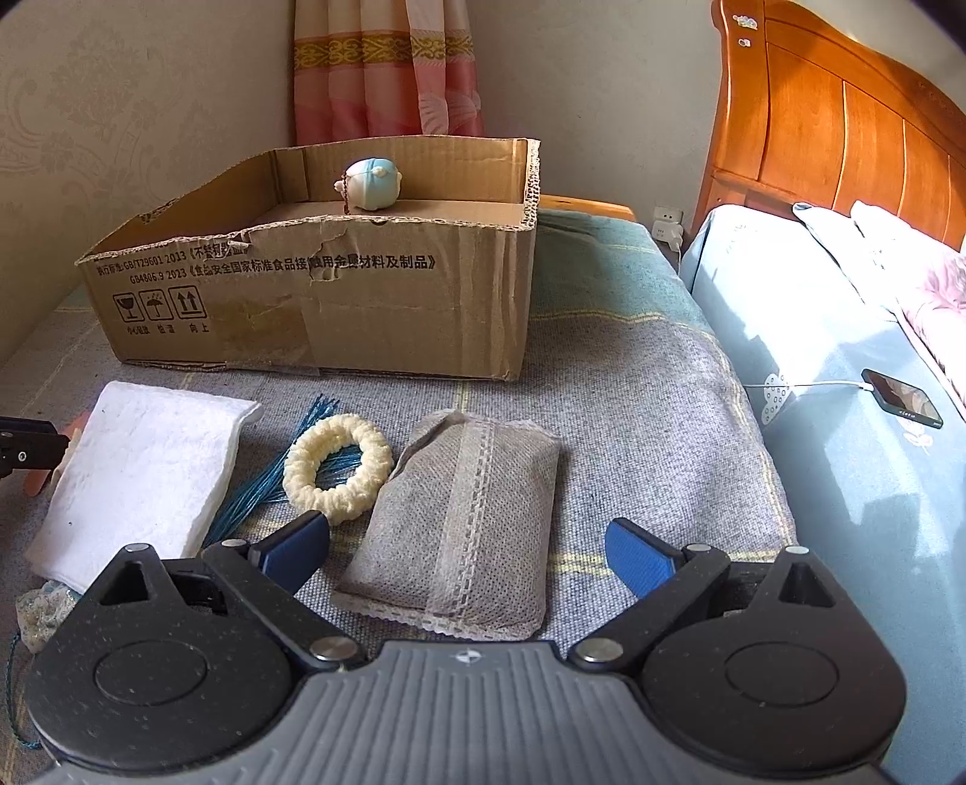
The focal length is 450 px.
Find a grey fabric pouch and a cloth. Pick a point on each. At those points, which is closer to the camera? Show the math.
Grey fabric pouch: at (451, 557), depth ≈ 13.0 cm
Cloth: at (377, 66), depth ≈ 60.8 cm
Compare the depths: 13.0 < 60.8
Closer: grey fabric pouch
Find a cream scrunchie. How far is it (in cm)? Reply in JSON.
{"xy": [343, 502], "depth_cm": 14.7}
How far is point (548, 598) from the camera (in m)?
0.137
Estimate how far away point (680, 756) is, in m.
0.038
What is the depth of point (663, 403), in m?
0.199
